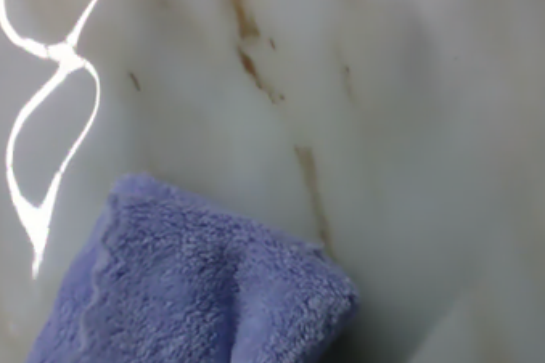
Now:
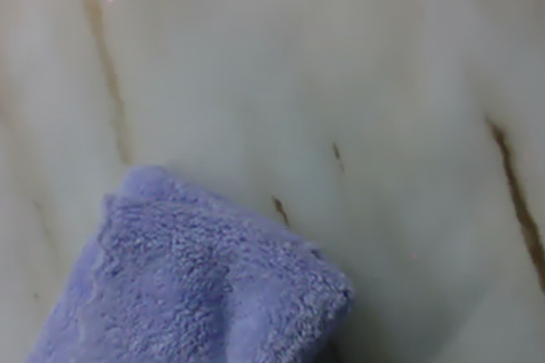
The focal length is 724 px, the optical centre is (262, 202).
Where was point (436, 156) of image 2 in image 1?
out of view
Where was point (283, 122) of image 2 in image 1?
[510, 284]
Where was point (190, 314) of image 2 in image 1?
moved
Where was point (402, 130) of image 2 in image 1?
out of view
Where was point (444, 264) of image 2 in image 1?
out of view
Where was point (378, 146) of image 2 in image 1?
out of view
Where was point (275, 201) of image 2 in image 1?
out of view
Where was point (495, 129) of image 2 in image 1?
out of view
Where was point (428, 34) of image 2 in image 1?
out of view
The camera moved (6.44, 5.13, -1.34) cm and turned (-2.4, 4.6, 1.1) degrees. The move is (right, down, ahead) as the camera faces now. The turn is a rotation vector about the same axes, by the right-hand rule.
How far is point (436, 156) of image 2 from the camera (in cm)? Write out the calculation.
Match in image 1: out of view, so can't triangulate
Depth ≈ 30.3 cm
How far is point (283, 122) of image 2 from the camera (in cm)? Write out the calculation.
Match in image 1: (510, 284)
Lens distortion: small
With the camera's turn undone = (510, 284) rotated by (2.4, -4.6, -1.1) degrees = (447, 248)
Shift in x = 447 - 283 = 164 px
Pixels from centre = 447 - 262 = 185 px
Depth = (focal length × move right - pixels from centre × move ahead) / shift = (724 × 6.44 - 185 × (-1.34)) / 164 = (4662.56 - (-247.9)) / 164 = 4910.46 / 164 = 29.9 cm
